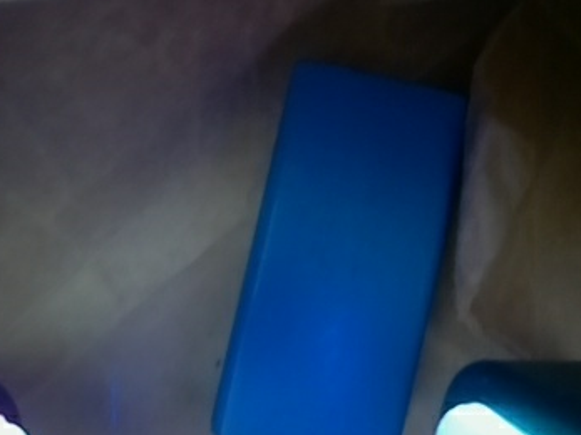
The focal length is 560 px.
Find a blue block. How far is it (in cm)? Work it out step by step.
Pixel: (345, 266)
Endpoints: (252, 247), (433, 290)
Span in the image = √((433 − 252)² + (290 − 247)²) = 186 px
Physical span ≈ 3.0 cm
Distance = focal length × physical span ÷ span in the image = 560 × 3.0 ÷ 186 = 9.0 cm
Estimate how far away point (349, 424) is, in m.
0.09
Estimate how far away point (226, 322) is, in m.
0.10
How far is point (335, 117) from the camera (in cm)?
9.0
